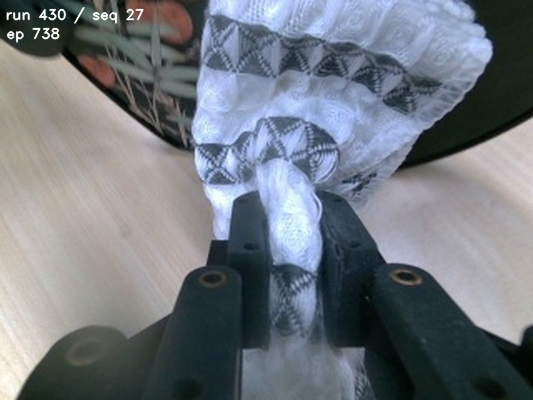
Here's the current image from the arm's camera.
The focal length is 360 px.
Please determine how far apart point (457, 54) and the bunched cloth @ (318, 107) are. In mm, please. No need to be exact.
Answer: Around 34 millimeters, point to point.
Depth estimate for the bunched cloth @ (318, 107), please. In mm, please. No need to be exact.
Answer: Roughly 99 millimeters.
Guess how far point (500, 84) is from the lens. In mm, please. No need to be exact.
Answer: Roughly 119 millimeters.
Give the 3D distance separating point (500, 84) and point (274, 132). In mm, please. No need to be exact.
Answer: Straight line: 79 millimeters.
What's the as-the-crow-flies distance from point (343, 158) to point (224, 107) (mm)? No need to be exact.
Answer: ~39 millimeters
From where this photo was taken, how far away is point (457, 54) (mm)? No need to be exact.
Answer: It's roughly 86 millimeters from the lens.
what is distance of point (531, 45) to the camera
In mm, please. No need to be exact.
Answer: 107 millimeters or so.
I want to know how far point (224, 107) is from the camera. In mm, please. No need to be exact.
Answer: Close to 108 millimeters.
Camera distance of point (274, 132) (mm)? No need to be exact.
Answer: Approximately 98 millimeters.
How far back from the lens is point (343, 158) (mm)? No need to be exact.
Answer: About 101 millimeters from the camera.
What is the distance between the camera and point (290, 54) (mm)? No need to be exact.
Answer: Roughly 95 millimeters from the viewpoint.
